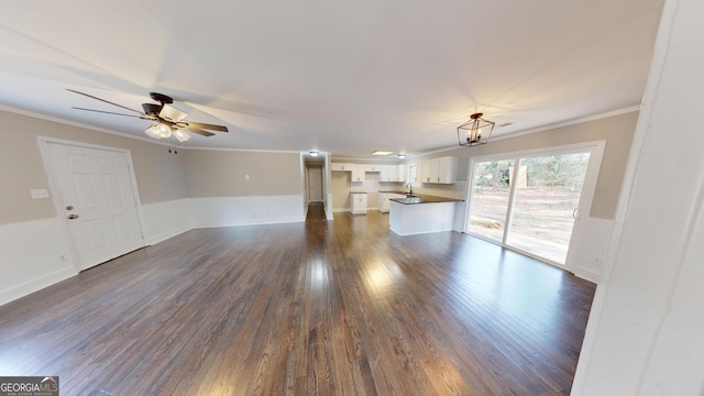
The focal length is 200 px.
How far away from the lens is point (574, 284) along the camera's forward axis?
264 centimetres

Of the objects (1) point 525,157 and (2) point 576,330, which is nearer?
(2) point 576,330

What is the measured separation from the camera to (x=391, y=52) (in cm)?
137

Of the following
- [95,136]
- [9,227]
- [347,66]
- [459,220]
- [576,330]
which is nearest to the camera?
[347,66]

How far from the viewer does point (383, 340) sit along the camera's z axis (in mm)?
1761

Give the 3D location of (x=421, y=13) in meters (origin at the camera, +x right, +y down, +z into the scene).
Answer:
(0.38, -1.00, 1.08)

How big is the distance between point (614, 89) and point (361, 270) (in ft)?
10.9

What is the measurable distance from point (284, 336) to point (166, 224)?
176 inches

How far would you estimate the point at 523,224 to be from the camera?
3.60 metres

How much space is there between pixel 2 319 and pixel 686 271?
4577 mm

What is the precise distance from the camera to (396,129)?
326cm

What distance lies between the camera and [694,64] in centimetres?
29

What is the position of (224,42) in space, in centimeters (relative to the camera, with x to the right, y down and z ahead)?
(-82, -100, 128)

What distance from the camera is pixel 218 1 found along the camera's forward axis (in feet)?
3.34

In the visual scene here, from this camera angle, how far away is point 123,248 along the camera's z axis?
3586mm

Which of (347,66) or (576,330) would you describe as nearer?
(347,66)

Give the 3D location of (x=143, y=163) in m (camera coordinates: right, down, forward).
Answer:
(-4.12, -0.68, 3.92)

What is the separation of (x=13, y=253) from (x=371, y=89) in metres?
4.56

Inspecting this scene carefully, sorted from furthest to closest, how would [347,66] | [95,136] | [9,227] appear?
[95,136], [9,227], [347,66]

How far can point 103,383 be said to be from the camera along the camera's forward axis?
4.69 feet

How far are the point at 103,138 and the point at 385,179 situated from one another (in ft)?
21.6

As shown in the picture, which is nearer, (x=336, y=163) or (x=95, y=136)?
(x=95, y=136)

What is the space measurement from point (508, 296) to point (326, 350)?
7.20 ft
